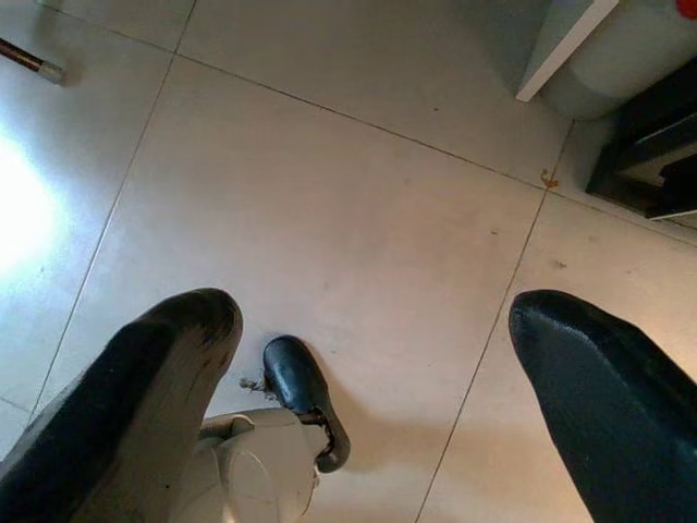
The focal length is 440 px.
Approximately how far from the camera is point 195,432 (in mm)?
83

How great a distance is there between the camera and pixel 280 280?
25.07 inches

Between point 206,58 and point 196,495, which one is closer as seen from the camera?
point 196,495

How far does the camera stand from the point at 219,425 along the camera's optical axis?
312mm

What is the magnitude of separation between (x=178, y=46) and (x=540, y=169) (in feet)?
1.88

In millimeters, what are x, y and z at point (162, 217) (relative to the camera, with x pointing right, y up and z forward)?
(-281, 66, 656)

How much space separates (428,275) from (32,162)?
0.64m

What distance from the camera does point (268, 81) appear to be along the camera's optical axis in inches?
25.43

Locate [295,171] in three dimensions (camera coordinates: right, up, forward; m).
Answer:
(-0.077, 0.131, 0.639)

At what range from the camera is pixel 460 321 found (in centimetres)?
61.9

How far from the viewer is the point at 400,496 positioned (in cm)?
62.6

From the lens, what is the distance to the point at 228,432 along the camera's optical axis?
0.31 m

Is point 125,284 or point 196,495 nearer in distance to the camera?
point 196,495

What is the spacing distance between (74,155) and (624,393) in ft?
2.58

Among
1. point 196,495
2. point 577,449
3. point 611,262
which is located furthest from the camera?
point 611,262

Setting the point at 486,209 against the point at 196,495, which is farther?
the point at 486,209

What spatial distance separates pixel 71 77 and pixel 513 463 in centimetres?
88.4

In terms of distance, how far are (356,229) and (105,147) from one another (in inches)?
16.15

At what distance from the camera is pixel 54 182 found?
26.38 inches

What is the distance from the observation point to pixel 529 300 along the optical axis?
3.67 inches

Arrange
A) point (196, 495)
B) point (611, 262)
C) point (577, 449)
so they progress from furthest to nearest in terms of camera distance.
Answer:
point (611, 262) → point (196, 495) → point (577, 449)

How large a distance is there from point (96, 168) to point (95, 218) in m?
0.08

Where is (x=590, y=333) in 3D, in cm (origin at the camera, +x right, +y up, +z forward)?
(4.1, -1.2, 7.4)
